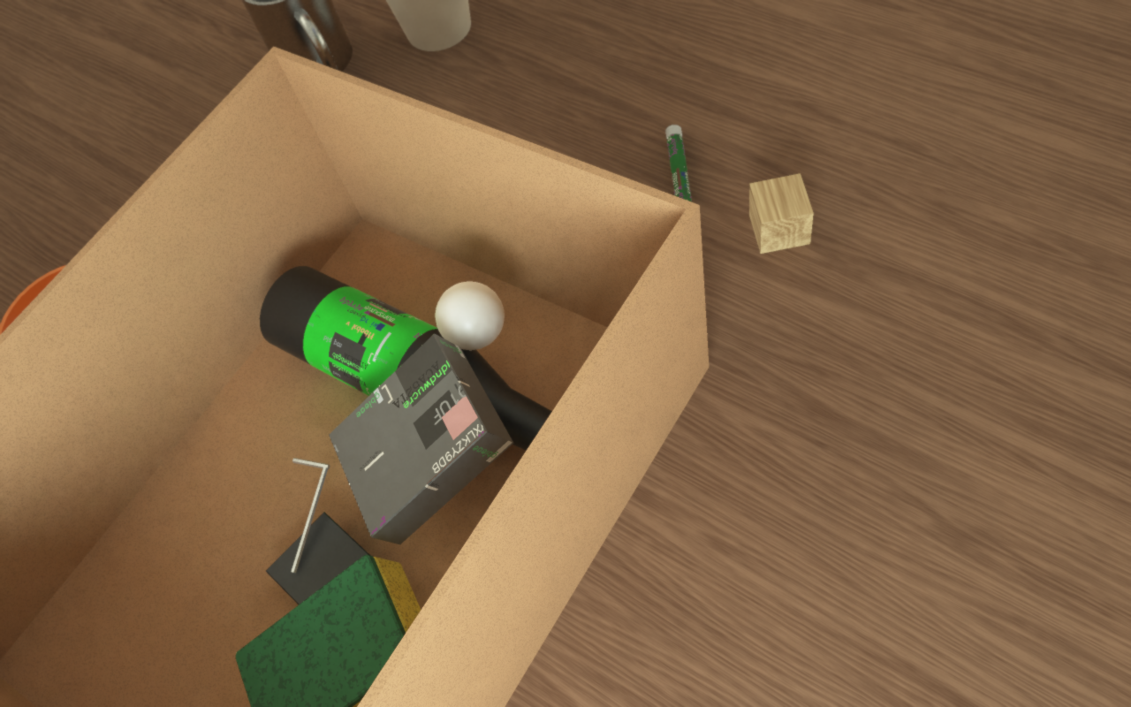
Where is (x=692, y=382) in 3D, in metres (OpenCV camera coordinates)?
(0.081, 0.018, 0.630)

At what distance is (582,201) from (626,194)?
0.038m

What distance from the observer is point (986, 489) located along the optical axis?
1.908ft

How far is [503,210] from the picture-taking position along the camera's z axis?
24.35 inches

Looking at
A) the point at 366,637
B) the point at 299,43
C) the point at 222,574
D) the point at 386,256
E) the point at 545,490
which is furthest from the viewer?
the point at 299,43

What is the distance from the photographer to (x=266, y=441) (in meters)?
0.671

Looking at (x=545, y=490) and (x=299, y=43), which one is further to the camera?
(x=299, y=43)

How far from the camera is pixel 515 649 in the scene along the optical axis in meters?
0.537

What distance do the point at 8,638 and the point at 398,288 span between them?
1.104ft

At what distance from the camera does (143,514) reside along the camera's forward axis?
65.7 centimetres

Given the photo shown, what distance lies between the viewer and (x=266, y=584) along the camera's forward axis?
618 millimetres

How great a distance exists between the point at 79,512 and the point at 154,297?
0.484ft

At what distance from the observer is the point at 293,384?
691 mm

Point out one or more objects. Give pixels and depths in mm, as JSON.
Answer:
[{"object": "sponge", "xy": [331, 640], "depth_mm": 532}, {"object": "cube", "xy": [780, 213], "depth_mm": 661}]

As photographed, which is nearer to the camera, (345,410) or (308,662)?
(308,662)

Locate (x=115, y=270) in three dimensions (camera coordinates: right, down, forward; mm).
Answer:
(-263, -48, 577)

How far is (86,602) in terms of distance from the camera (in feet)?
2.070

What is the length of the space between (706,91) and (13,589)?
594mm
